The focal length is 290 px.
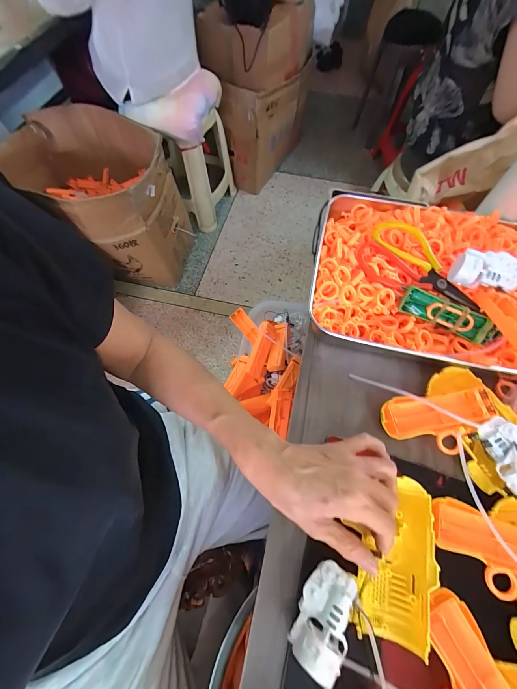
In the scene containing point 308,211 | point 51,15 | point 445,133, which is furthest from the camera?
point 308,211

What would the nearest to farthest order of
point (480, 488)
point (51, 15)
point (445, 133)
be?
1. point (480, 488)
2. point (445, 133)
3. point (51, 15)

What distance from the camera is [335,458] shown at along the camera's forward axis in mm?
268

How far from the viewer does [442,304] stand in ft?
1.107

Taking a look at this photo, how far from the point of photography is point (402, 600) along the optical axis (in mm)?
260

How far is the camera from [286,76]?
1.223m

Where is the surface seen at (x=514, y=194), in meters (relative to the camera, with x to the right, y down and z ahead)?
(0.347, -0.203, 0.387)

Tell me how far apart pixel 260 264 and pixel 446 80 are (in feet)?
2.708

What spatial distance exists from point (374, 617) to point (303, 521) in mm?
119

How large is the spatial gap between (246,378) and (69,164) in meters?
1.436

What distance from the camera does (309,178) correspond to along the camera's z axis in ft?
5.278

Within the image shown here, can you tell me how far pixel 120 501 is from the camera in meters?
0.241

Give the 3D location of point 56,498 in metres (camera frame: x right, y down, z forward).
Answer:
(-0.125, 0.095, 0.184)

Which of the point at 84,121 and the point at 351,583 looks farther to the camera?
the point at 84,121

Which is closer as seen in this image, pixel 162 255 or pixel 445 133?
pixel 445 133

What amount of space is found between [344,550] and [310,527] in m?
0.034

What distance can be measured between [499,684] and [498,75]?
98.2 centimetres

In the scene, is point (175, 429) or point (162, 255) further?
point (162, 255)

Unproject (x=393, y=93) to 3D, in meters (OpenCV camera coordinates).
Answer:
(0.758, -1.406, 1.626)

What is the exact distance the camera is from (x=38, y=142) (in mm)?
1158

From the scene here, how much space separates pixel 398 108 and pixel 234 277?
1.189 metres

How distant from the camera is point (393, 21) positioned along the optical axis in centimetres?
163.1

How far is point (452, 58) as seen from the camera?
25.97 inches
